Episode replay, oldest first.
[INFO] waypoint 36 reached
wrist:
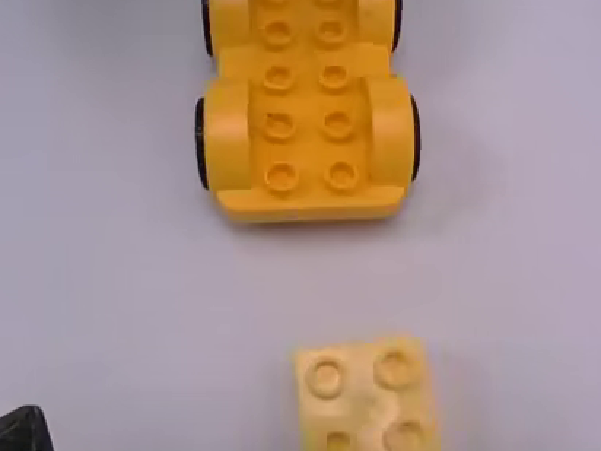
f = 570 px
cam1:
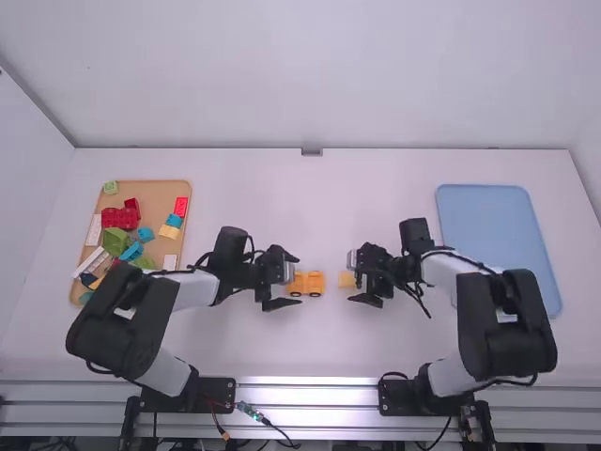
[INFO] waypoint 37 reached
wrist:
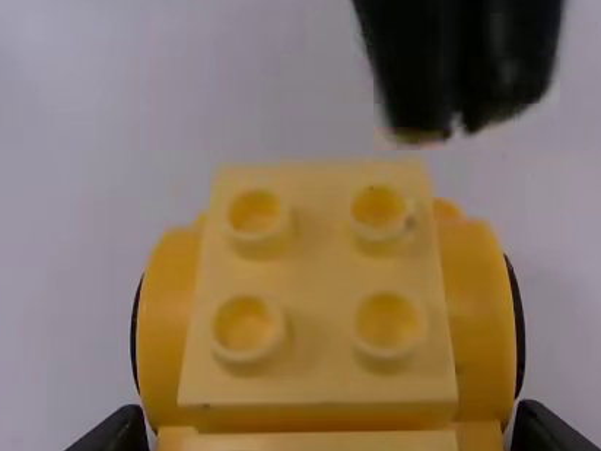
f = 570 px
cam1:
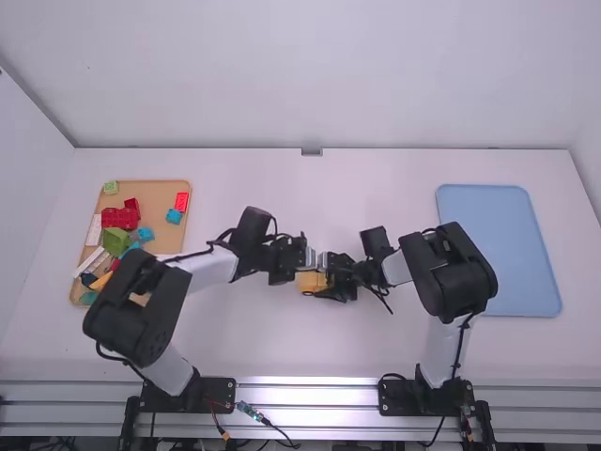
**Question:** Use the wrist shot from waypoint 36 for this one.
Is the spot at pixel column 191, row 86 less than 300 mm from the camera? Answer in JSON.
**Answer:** {"result": true}

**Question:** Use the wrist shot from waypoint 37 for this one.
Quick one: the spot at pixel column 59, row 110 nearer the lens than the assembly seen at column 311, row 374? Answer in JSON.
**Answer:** {"result": false}

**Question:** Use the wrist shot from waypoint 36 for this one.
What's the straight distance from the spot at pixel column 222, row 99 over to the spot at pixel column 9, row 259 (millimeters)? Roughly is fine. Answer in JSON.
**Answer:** {"result_mm": 78}

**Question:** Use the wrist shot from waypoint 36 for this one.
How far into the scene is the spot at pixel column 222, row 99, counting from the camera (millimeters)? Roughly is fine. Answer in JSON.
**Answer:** {"result_mm": 149}

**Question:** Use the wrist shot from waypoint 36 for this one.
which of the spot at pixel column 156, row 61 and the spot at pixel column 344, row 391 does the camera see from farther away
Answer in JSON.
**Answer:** {"result": "spot at pixel column 156, row 61"}

